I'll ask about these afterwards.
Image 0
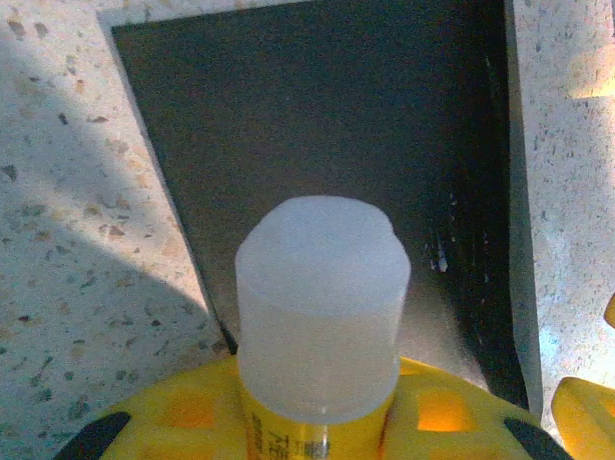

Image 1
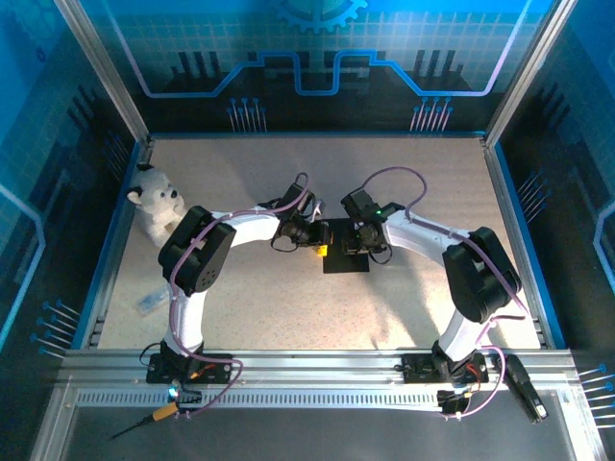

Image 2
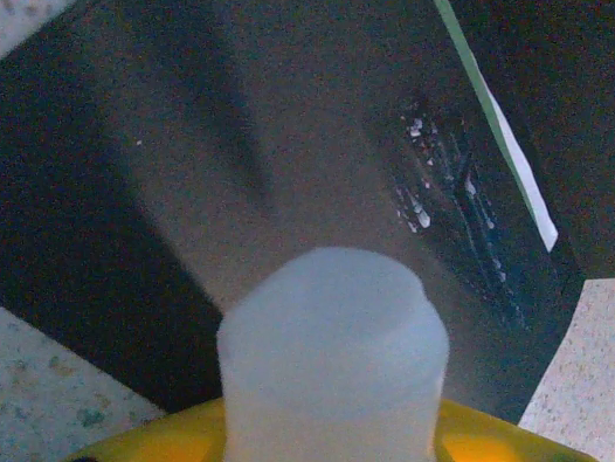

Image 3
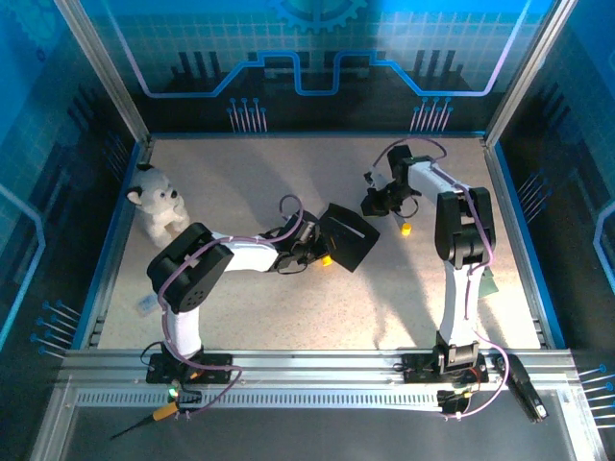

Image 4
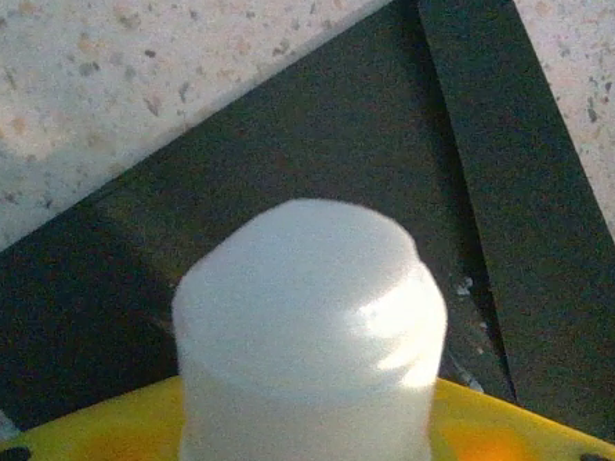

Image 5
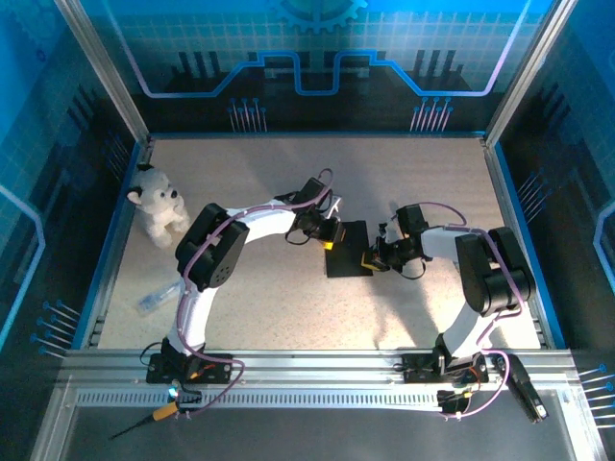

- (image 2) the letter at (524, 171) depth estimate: 15.0 centimeters.
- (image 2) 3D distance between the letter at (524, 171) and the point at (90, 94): 13.2 centimeters.
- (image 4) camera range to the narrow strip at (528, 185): 12.3 centimeters.
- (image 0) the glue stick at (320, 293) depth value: 4.4 centimeters.
